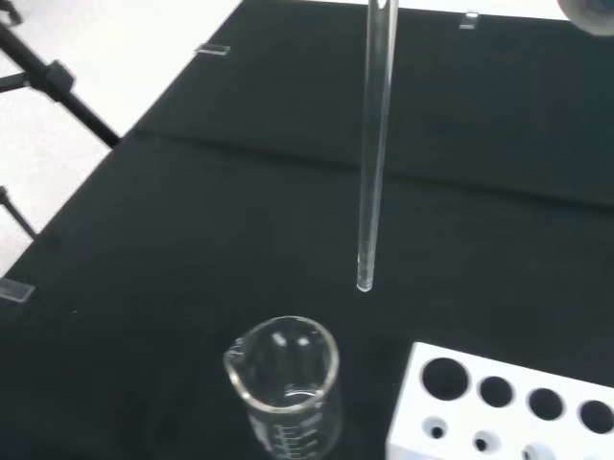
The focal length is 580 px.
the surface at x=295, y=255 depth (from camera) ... 56.5 cm
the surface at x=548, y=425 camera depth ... 34.4 cm
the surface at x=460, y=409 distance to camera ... 35.6 cm
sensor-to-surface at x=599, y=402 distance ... 35.3 cm
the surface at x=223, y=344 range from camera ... 50.6 cm
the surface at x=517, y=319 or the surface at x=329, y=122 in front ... the surface at x=517, y=319
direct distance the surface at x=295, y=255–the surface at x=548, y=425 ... 28.3 cm
